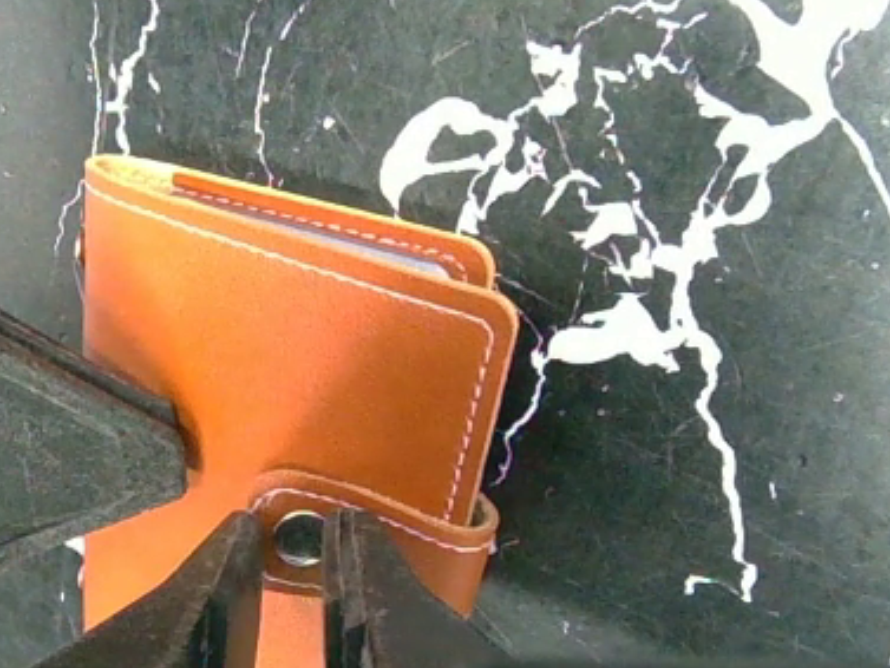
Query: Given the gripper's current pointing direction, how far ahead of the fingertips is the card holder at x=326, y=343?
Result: 0.016 m
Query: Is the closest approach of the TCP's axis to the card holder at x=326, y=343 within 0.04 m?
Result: yes
